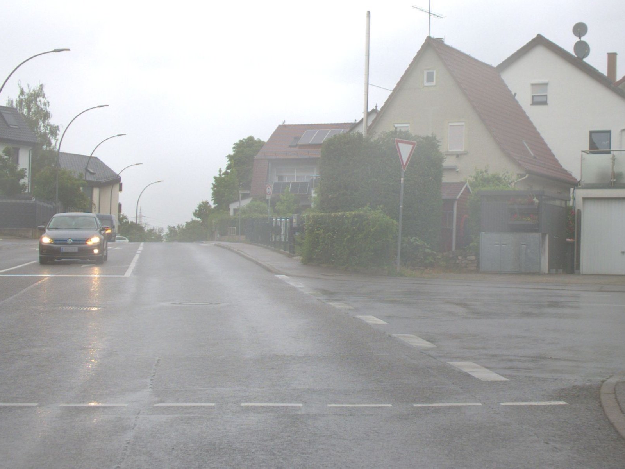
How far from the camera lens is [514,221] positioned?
36.9m

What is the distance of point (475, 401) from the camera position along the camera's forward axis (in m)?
11.1

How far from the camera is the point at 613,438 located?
29.9 ft

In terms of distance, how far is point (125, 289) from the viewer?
2523cm

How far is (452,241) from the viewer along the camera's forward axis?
127ft

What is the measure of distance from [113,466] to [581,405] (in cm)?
424

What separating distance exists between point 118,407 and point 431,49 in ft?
173

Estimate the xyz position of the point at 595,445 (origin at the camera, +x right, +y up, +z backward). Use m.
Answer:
(1.91, -1.41, -8.99)

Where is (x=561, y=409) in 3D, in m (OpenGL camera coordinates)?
(1.97, -1.37, -10.56)

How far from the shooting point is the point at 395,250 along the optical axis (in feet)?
105

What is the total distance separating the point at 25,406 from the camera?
10.5 m

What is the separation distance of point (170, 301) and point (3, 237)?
5330cm

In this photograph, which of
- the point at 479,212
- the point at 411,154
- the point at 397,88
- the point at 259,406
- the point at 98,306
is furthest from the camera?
the point at 397,88

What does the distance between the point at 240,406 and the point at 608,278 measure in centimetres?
2484

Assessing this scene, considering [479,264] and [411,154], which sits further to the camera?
[479,264]

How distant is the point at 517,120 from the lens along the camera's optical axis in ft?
211

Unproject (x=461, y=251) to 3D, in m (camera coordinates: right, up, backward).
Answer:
(4.20, -0.47, -37.55)

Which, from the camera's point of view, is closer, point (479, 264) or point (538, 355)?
point (538, 355)

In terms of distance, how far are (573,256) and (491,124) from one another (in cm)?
2307

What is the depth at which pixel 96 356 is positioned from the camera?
46.6 ft

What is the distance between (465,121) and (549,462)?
176 ft

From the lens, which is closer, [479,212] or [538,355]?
[538,355]

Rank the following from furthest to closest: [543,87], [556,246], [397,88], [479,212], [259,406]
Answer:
[543,87], [397,88], [479,212], [556,246], [259,406]
